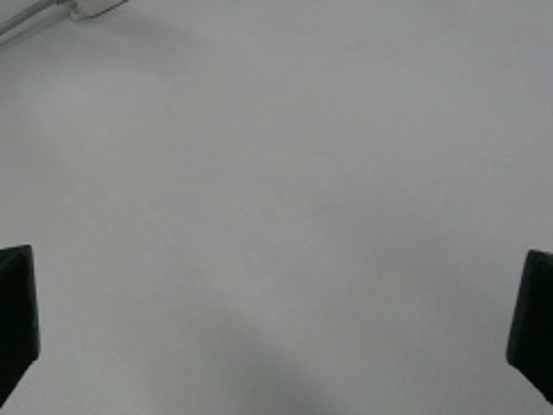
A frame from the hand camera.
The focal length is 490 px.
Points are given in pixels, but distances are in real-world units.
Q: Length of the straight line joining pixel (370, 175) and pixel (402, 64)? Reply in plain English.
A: The actual distance between pixel (370, 175) and pixel (402, 64) is close to 7 cm.
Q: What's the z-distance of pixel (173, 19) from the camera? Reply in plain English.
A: The distance between the camera and pixel (173, 19) comes out to 34 cm.
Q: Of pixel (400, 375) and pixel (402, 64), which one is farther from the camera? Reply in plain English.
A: Of pixel (402, 64) and pixel (400, 375), the one sitting further away is pixel (402, 64).
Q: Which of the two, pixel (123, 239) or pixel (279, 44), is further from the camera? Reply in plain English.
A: Between pixel (279, 44) and pixel (123, 239), the one that lies farther from the camera is pixel (279, 44).
